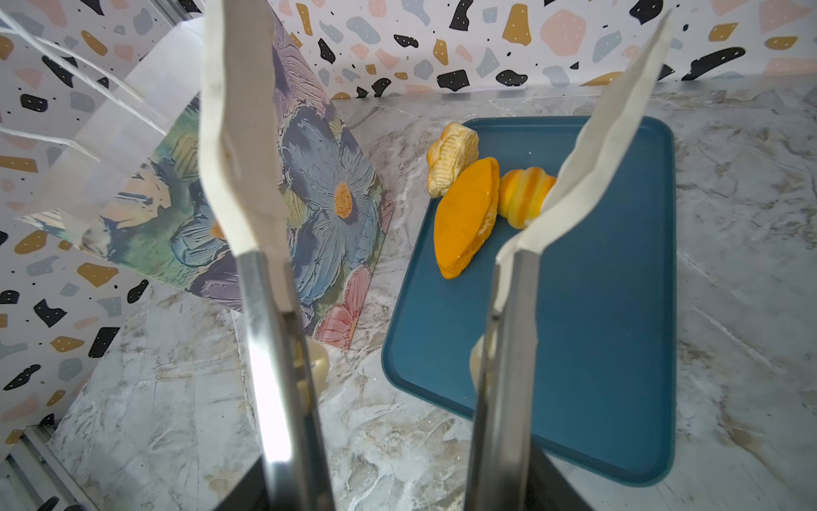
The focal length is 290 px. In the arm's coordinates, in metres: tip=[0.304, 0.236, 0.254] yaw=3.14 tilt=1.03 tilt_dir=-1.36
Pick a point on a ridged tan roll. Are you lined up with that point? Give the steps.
Ridged tan roll: pixel (450, 159)
Spot straight below the gripper: (476, 427)
Gap right in the image ≈ 0.014 m (as if seen from straight overhead; perspective puts the point's pixel left of the landing spot)
Gap up in the image ≈ 0.258 m
Image right, in the arm's axes = (cos(yaw), sin(yaw)) = (cos(3.14), sin(3.14)) = (-1.000, 0.002)
Image up, in the arm's axes = (-sin(yaw), cos(yaw)) = (-0.002, -1.000)
Move = gap right * image right + gap up * image up = 0.014 * (-1.000, 0.002) + 0.258 * (-0.002, -1.000) = (-0.015, -0.258) m
Target = tip + move = (0.304, 0.236) + (-0.015, -0.258) = (0.289, -0.022) m
Length of the move = sqrt((-0.015)^2 + (-0.258)^2) = 0.258 m
Lined up (within 0.02 m)? 0.258 >= 0.02, so no
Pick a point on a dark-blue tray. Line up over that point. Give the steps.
Dark-blue tray: pixel (596, 354)
Spot straight below the gripper: (476, 427)
Gap right in the image ≈ 0.122 m
Gap up in the image ≈ 0.056 m
Image right, in the arm's axes = (cos(yaw), sin(yaw)) = (cos(3.14), sin(3.14)) = (-1.000, 0.002)
Image up, in the arm's axes = (-sin(yaw), cos(yaw)) = (-0.002, -1.000)
Move = gap right * image right + gap up * image up = 0.122 * (-1.000, 0.002) + 0.056 * (-0.002, -1.000) = (-0.122, -0.056) m
Target = tip + move = (0.304, 0.236) + (-0.122, -0.056) = (0.182, 0.180) m
Length of the move = sqrt((-0.122)^2 + (-0.056)^2) = 0.134 m
Lined up to begin with (within 0.02 m)? 0.134 >= 0.02, so no
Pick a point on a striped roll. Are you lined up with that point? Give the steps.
Striped roll: pixel (523, 196)
Spot straight below the gripper: (476, 427)
Gap right in the image ≈ 0.086 m
Gap up in the image ≈ 0.207 m
Image right, in the arm's axes = (cos(yaw), sin(yaw)) = (cos(3.14), sin(3.14)) = (-1.000, 0.002)
Image up, in the arm's axes = (-sin(yaw), cos(yaw)) = (-0.002, -1.000)
Move = gap right * image right + gap up * image up = 0.086 * (-1.000, 0.002) + 0.207 * (-0.002, -1.000) = (-0.086, -0.207) m
Target = tip + move = (0.304, 0.236) + (-0.086, -0.207) = (0.218, 0.029) m
Length of the move = sqrt((-0.086)^2 + (-0.207)^2) = 0.224 m
Lined up (within 0.02 m)? 0.224 >= 0.02, so no
